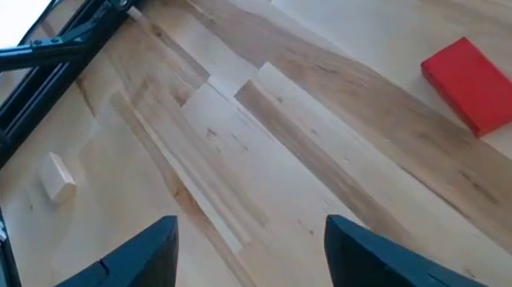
The TCP, moving up or down in the tool frame to center on the red block near column 486, row 99, needs to go 19 millimetres up.
Distance from the fingertips to the small plain block near column 55, row 178: 365 millimetres.
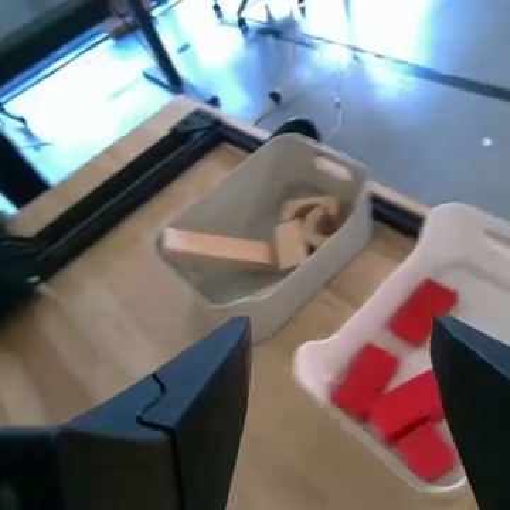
The TCP, moving up or down in the tool frame to center on the red block near column 374, row 363, needs to go 164 millimetres down.
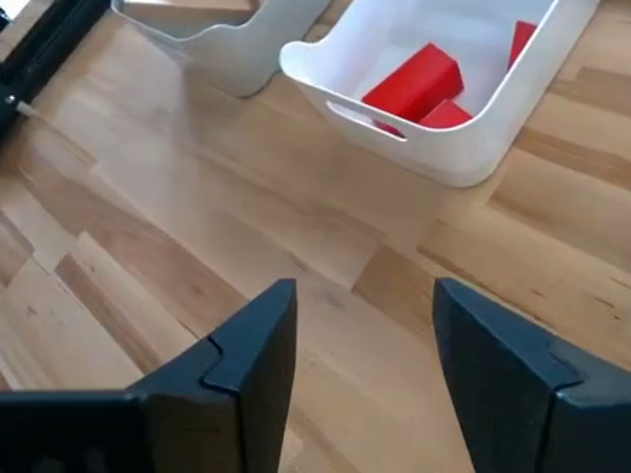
The TCP, moving up or down in the tool frame to center on the red block near column 449, row 116, needs to go 14 millimetres up.
